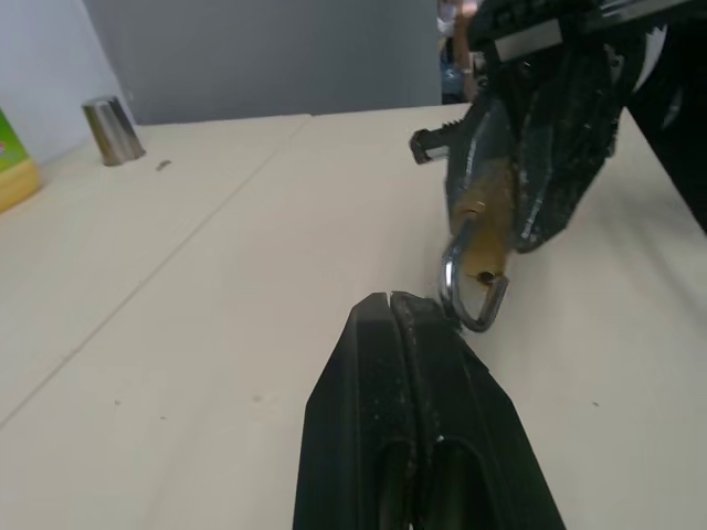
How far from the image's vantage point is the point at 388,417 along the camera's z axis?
0.198 ft

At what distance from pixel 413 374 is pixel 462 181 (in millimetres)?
69

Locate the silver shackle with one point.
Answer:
[470,299]

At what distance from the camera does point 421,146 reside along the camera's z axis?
16.6 cm

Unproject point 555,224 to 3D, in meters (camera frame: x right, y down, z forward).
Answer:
(0.053, -0.011, 0.114)

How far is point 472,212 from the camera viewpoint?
10.7 cm

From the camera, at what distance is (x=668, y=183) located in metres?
0.315

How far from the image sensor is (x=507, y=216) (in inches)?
4.25

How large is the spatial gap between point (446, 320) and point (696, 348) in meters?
0.192

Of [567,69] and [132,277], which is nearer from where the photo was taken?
[567,69]

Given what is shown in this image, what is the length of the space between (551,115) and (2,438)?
0.285m

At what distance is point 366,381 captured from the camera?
65mm

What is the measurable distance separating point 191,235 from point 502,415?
34.2cm

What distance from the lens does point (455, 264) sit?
0.088m

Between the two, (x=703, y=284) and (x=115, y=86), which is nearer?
(x=703, y=284)

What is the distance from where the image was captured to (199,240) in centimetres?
35.3

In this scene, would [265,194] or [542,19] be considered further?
[265,194]

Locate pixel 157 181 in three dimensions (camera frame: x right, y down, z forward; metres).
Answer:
(-0.216, -0.094, 0.476)
